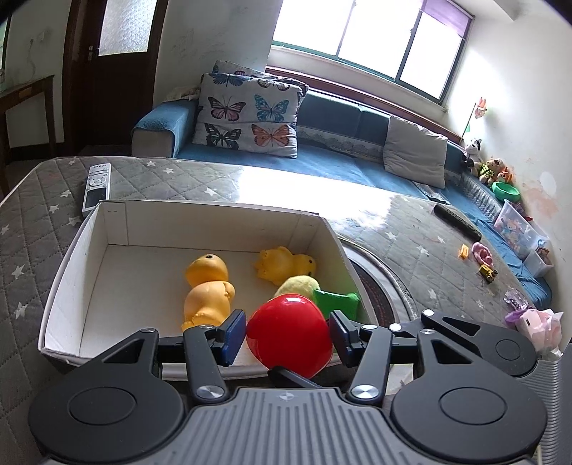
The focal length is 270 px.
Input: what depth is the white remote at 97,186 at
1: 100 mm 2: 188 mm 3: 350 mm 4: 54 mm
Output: 3
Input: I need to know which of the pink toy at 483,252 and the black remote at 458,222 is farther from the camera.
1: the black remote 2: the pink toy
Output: 1
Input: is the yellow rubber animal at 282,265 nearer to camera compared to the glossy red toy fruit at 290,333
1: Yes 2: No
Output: 2
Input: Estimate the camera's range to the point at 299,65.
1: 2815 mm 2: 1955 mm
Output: 2
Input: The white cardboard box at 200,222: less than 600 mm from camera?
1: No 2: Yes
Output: 2
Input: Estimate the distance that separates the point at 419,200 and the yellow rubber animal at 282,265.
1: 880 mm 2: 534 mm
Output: 2
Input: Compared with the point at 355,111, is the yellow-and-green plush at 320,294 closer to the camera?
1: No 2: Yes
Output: 2
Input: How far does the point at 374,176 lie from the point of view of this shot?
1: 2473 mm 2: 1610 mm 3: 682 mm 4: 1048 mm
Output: 2
